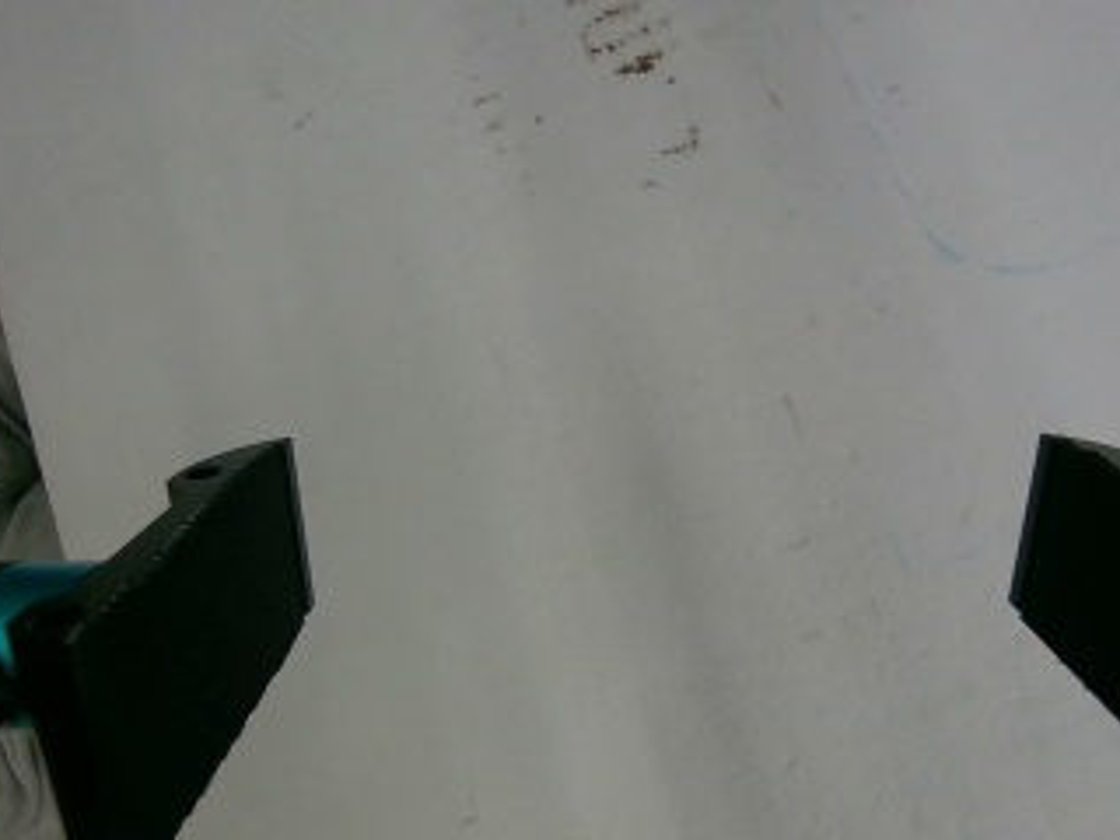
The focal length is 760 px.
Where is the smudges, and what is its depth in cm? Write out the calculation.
Pixel: (621, 43)
Endpoints: (579, 38), (666, 38)
Size in the image = 666 - 579 = 87 px
True size ~ 3.0 cm
Depth = focal length * true size / size in the image = 760 * 3.0 / 87 = 26.2 cm
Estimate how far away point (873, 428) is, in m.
0.237
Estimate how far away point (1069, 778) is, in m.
0.217
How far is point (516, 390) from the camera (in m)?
0.246
